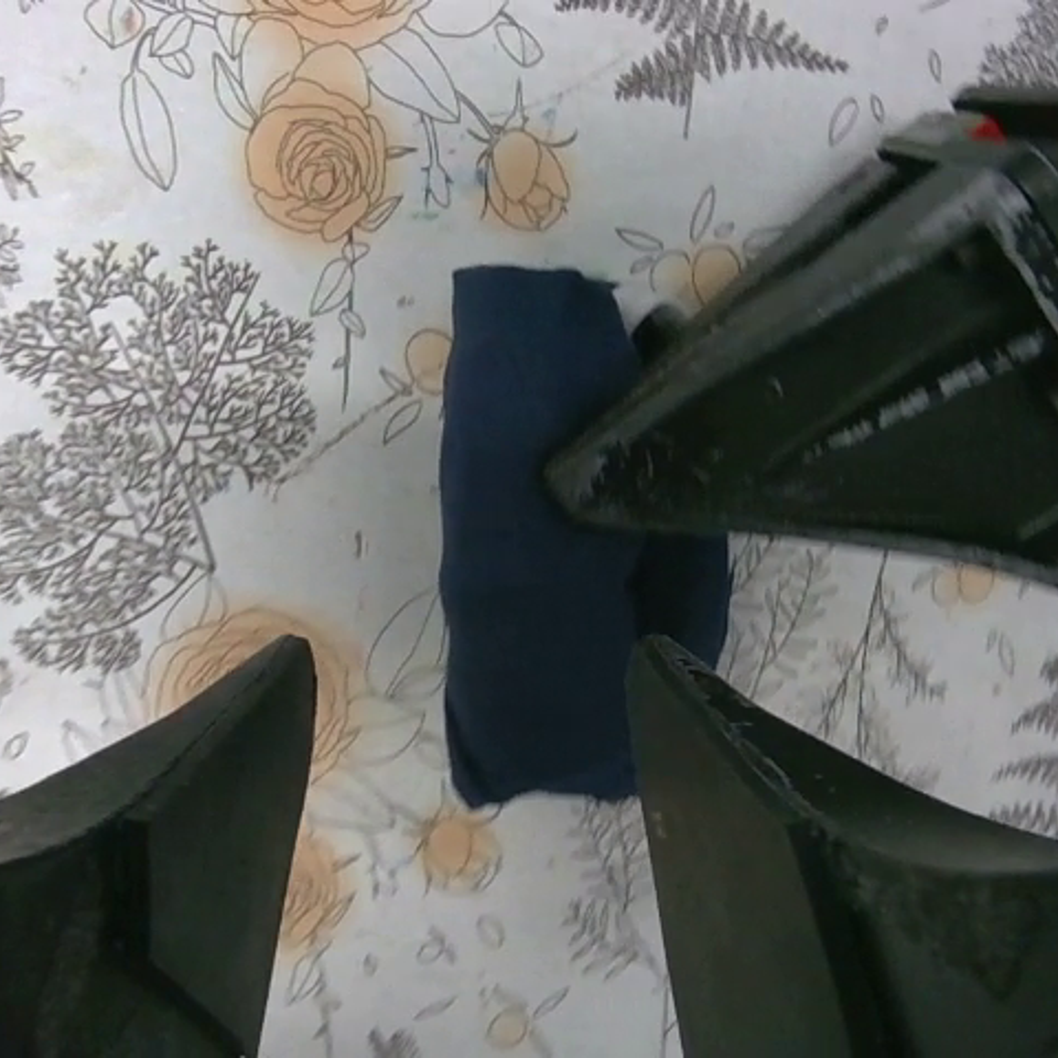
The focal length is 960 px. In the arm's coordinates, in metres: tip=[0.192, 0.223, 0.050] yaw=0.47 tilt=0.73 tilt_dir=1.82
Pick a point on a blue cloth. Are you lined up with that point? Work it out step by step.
Blue cloth: at (558, 589)
Going straight down, the gripper lands at: (440, 612)
Error right in the image: about 0.021 m
Error up in the image: about 0.005 m
Image right, in the arm's axes = (cos(yaw), sin(yaw)) = (cos(0.47), sin(0.47)) = (0.892, 0.453)
Image up, in the arm's axes = (-sin(yaw), cos(yaw)) = (-0.453, 0.892)
Move = error right * image right + error up * image up = 0.021 * (0.892, 0.453) + 0.005 * (-0.453, 0.892) = (0.016, 0.014) m
Goal = tip + move = (0.192, 0.223) + (0.016, 0.014) = (0.208, 0.237) m
Length of the move = sqrt(0.016^2 + 0.014^2) = 0.021 m
Lined up (within 0.02 m)? 0.021 >= 0.02, so no
